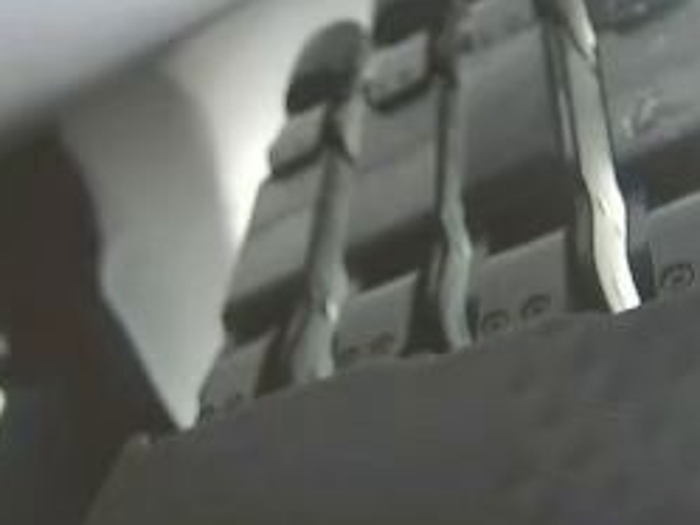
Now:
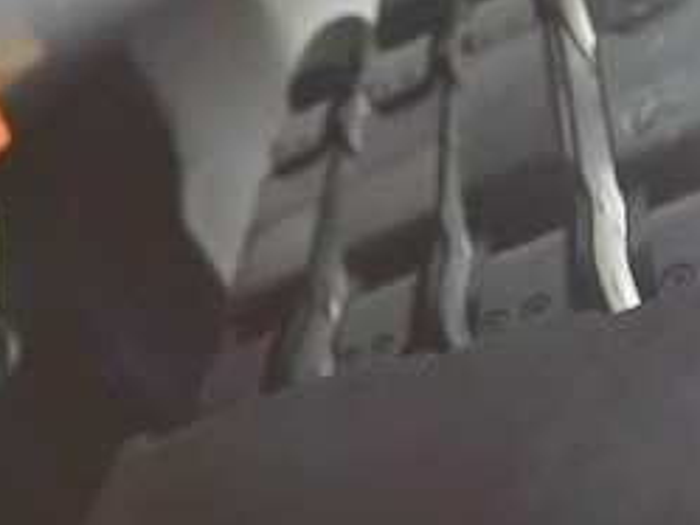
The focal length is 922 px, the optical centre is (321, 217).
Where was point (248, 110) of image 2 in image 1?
[169, 191]
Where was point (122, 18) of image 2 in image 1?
[58, 101]
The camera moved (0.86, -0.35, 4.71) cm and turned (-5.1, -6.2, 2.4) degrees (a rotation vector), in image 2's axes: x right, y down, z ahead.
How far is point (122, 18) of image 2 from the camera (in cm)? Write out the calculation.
Match in image 1: (58, 101)
Lens distortion: small
With the camera's turn undone = (58, 101) rotated by (5.1, 6.2, -2.4) degrees = (154, 29)
Shift in x = 154 − 122 = 32 px
Pixels from centre = 154 − 321 = -167 px
Depth = (focal length × move right − pixels from centre × move ahead) / shift = (922 × 0.86 − (-167) × 4.71) / 32 = (792.92 − (-786.57)) / 32 = 1579.49 / 32 = 49.4 cm
